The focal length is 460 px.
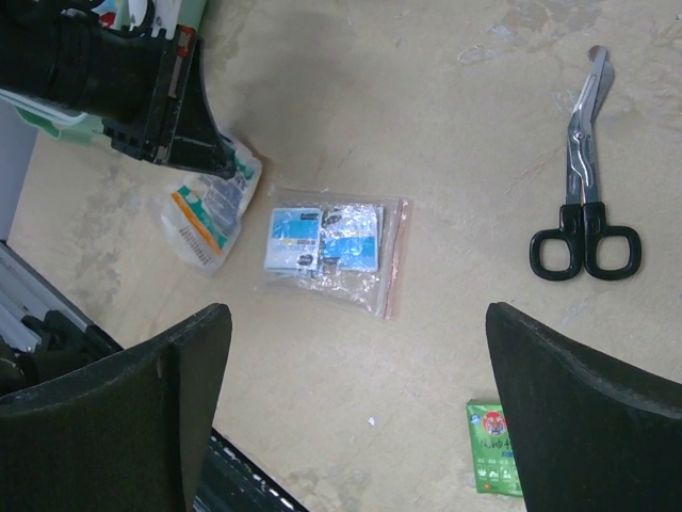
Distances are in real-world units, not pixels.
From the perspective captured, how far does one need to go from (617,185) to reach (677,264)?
0.057 m

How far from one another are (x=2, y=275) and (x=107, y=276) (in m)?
0.225

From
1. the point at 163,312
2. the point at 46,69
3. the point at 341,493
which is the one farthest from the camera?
the point at 163,312

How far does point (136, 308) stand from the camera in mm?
499

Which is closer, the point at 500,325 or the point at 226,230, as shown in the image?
the point at 500,325

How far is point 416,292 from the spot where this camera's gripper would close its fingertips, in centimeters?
19.3

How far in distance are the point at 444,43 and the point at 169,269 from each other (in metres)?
0.331

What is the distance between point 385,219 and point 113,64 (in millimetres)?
211

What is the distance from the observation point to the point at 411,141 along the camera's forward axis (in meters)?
0.346

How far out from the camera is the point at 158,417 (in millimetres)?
98

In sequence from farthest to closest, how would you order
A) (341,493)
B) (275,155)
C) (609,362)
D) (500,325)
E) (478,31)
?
(275,155)
(341,493)
(478,31)
(500,325)
(609,362)

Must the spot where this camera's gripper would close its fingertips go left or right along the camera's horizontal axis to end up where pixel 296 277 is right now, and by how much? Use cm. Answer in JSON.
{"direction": "left", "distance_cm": 4.2}

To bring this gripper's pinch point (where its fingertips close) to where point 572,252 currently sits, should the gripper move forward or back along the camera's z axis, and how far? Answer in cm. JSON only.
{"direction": "forward", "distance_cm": 13.1}

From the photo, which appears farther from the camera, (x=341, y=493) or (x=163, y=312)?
(x=163, y=312)

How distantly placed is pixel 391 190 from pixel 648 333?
0.634ft

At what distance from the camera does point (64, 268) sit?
0.574m

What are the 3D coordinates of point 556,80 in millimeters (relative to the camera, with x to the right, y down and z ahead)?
(141, -114, 295)

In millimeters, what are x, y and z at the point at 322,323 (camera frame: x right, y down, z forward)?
(-15, 55, 377)

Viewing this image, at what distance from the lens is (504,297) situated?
30.3cm

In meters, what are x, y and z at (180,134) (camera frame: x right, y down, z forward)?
(-0.122, -0.093, 0.361)

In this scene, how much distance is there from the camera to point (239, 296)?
0.425m

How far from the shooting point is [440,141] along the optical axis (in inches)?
13.16

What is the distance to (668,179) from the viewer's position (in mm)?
259

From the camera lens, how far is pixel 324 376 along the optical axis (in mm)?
372

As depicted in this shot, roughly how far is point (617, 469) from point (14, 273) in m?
0.729

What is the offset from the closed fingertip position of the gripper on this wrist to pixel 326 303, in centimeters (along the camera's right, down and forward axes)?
(-1.7, 2.1, 22.5)
